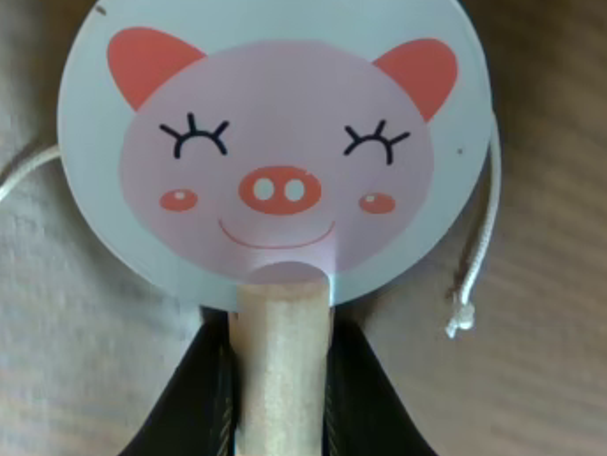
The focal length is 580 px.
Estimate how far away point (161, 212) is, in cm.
6.9
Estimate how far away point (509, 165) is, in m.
0.08
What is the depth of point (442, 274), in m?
0.09
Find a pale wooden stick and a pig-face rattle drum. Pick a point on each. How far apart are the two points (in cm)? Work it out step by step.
Pale wooden stick: at (283, 320), depth ≈ 7.3 cm
Pig-face rattle drum: at (277, 142), depth ≈ 6.4 cm
Gap across the image ≈ 2.3 cm
Depth gap = 7.3 − 6.4 = 0.9 cm
Straight-line distance = √(gap across the image² + depth gap²) = √(2.3² + 0.9²) = 2.5 cm
